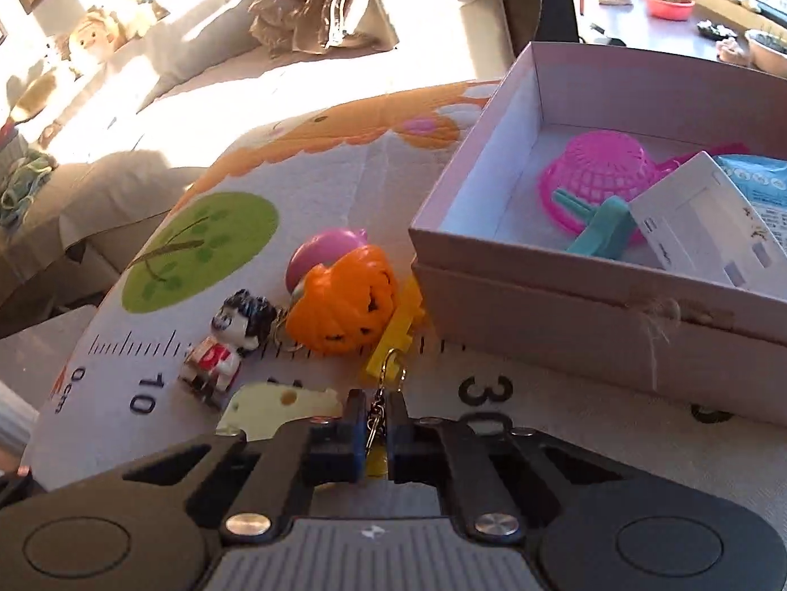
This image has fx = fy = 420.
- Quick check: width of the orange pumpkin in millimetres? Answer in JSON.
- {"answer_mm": 54}
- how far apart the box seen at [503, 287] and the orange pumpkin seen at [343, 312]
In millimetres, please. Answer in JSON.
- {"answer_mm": 72}
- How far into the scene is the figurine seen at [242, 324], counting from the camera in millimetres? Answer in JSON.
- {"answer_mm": 212}
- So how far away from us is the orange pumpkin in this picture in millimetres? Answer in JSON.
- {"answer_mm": 182}
